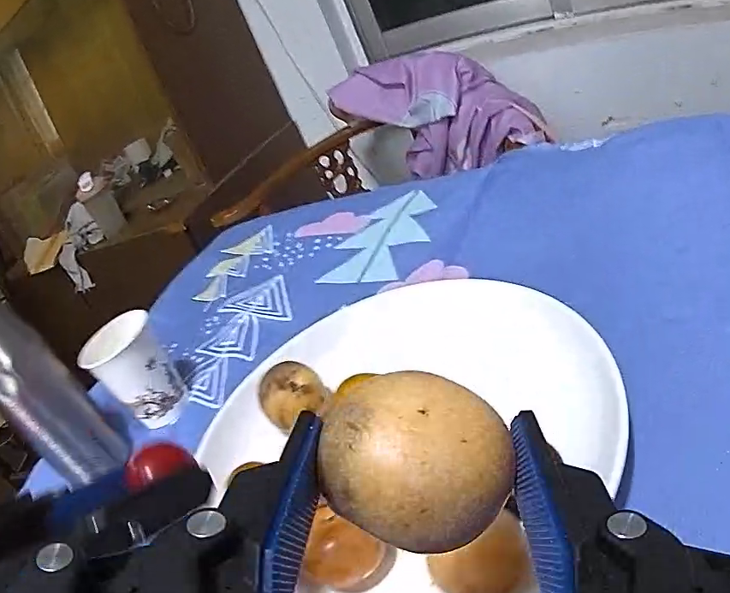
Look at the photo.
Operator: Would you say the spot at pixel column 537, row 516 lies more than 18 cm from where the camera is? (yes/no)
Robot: no
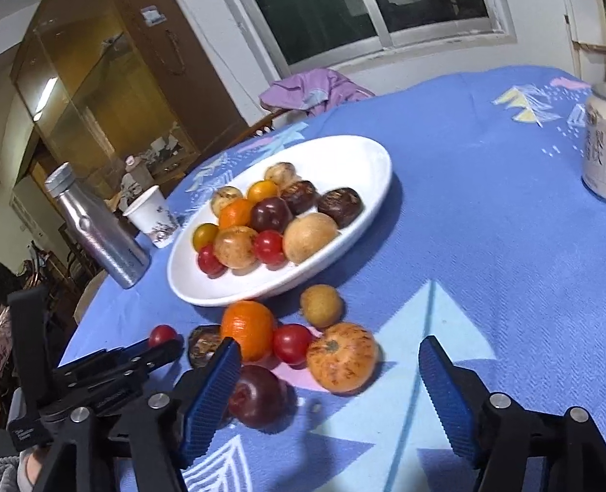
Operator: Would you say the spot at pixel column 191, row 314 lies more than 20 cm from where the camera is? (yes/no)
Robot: yes
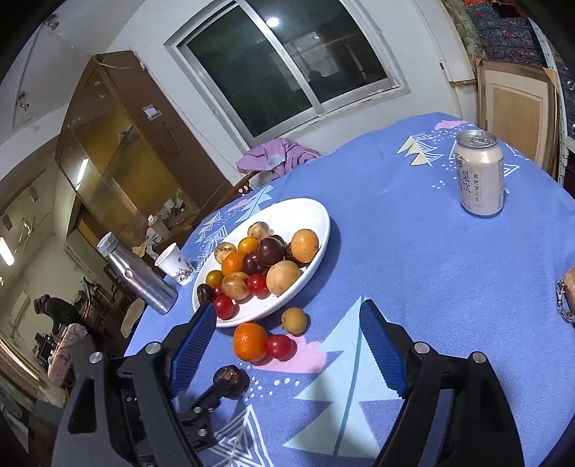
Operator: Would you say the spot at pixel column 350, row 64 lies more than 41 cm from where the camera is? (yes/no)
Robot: yes
